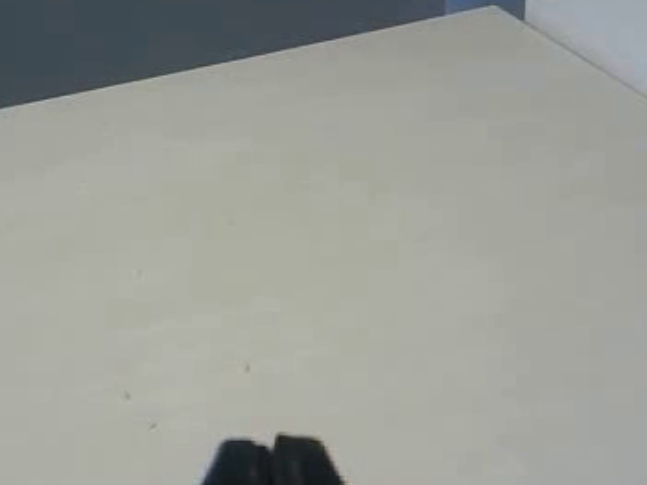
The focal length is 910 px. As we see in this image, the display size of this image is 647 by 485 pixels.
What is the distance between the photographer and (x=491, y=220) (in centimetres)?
47.2

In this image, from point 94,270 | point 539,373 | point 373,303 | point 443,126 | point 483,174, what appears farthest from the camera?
point 443,126

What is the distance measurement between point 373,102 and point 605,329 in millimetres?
253

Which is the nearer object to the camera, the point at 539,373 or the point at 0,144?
the point at 539,373

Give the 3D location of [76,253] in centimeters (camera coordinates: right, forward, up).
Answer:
(-13.2, 47.9, -0.6)

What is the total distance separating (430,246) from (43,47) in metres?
0.521

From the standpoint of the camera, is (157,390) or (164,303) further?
(164,303)

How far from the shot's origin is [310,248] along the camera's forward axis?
46.6 cm

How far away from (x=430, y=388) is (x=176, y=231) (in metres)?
0.181

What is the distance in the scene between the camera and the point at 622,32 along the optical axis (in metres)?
0.628

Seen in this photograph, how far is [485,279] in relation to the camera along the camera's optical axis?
0.432 meters

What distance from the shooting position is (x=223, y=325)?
0.420 meters

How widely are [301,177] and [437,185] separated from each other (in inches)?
3.07

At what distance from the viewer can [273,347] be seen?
0.404 metres

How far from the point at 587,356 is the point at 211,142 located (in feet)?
0.920

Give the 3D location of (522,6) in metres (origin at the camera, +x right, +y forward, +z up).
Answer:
(0.207, 0.973, 0.247)

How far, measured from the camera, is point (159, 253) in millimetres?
473

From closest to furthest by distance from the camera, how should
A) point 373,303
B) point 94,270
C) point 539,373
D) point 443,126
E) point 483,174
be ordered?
point 539,373, point 373,303, point 94,270, point 483,174, point 443,126

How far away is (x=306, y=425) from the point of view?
36.3 centimetres

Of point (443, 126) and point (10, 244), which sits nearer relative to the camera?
point (10, 244)

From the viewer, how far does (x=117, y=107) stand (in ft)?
2.047

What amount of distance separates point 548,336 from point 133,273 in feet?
0.672

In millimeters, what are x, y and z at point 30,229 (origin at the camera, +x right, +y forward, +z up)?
(-165, 504, 7)
